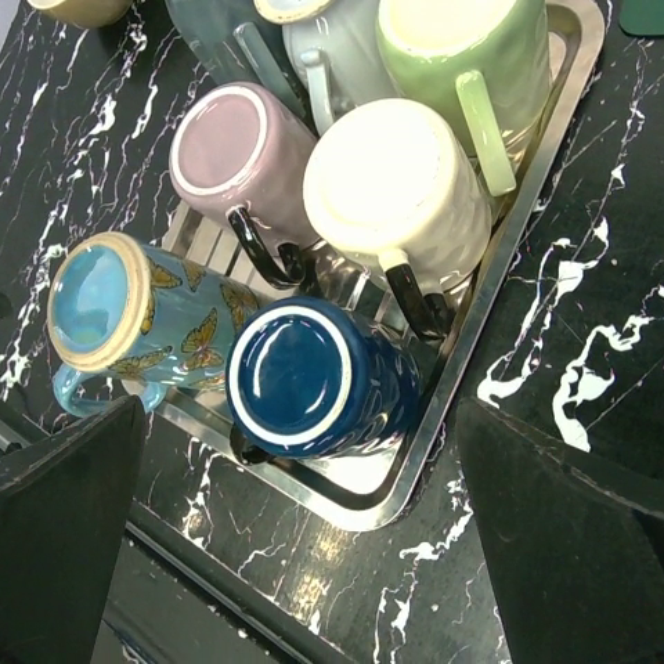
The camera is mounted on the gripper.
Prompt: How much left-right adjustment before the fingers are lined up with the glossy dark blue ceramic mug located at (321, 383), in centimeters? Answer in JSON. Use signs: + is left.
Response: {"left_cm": -1.0}

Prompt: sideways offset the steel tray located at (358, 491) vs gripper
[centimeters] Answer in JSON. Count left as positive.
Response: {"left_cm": -3.5}

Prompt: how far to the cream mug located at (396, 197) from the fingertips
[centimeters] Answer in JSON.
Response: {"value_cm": 15.0}

